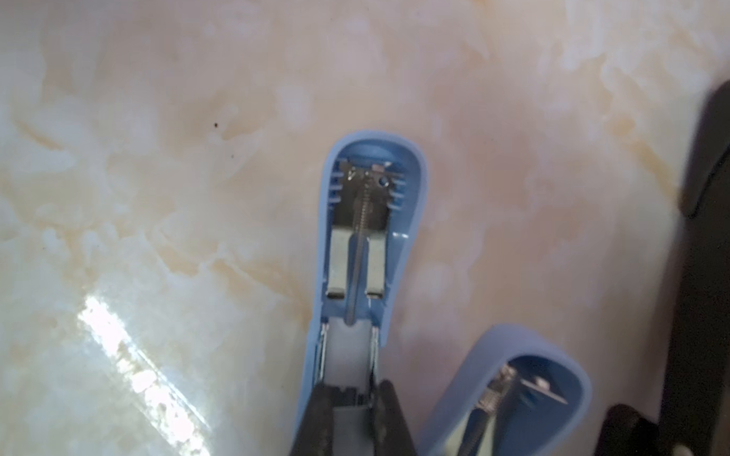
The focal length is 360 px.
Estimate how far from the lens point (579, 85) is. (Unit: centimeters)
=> about 14.4 centimeters
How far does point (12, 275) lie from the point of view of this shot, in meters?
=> about 0.105 meters
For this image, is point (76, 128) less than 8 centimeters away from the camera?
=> no
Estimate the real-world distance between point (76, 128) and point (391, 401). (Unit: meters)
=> about 0.123 meters
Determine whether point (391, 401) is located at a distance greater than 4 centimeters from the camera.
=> yes
